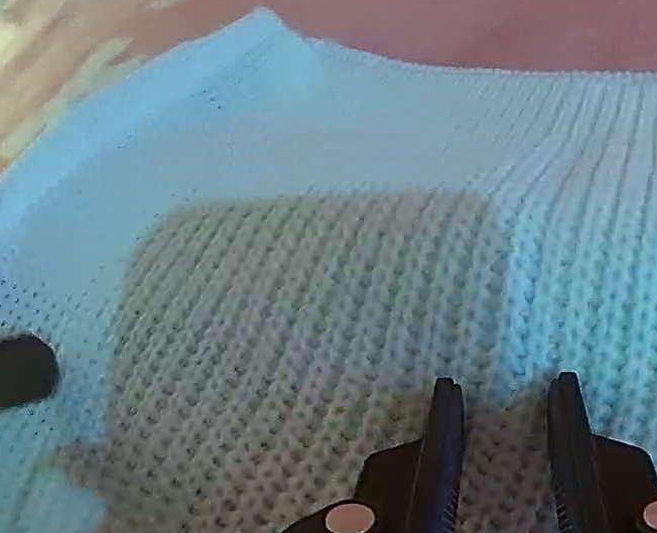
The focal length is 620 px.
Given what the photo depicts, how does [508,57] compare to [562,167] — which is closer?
[562,167]

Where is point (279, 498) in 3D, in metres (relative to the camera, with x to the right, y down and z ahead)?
(-0.012, 0.046, 0.121)

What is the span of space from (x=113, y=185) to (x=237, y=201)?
0.056m

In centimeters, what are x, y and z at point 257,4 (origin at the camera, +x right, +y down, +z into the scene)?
(-4.6, -14.4, 33.5)

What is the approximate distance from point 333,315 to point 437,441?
0.049m

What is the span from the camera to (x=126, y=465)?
14.0cm

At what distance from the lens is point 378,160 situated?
0.564 ft

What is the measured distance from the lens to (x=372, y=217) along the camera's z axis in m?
0.152

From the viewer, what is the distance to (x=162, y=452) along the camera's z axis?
13.8 cm

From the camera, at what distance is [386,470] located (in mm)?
92

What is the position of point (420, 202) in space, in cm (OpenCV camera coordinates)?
(2.2, -1.5, 15.0)

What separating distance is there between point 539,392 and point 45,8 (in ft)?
1.949

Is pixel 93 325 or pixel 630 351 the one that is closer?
pixel 630 351

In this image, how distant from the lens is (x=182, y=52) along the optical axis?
23.7 cm

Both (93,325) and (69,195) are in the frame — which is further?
(69,195)

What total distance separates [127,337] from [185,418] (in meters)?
0.033

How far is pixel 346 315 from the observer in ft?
0.452

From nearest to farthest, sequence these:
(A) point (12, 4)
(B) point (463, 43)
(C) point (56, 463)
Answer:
(C) point (56, 463) < (B) point (463, 43) < (A) point (12, 4)

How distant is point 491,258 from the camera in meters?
0.129

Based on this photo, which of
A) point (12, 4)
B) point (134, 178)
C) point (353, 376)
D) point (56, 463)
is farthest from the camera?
point (12, 4)

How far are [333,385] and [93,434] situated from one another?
0.067 metres

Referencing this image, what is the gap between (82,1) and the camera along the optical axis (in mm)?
491

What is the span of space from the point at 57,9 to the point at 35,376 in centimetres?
46.8
